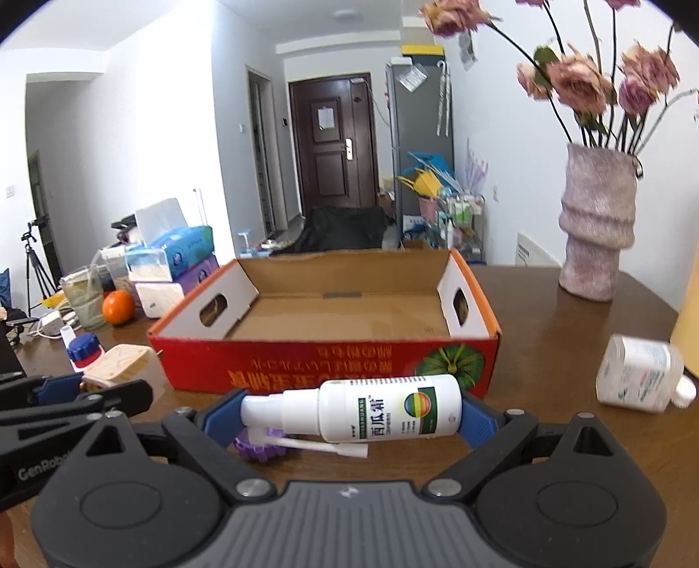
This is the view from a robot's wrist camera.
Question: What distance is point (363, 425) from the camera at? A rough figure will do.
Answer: The camera is 118 mm from point (363, 425).

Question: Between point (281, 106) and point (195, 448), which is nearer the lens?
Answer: Point (195, 448) is closer.

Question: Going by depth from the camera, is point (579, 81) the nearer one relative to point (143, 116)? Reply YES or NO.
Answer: YES.

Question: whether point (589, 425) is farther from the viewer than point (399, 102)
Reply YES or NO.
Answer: NO.

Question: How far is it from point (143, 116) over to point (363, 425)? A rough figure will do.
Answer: 3354 mm or so.

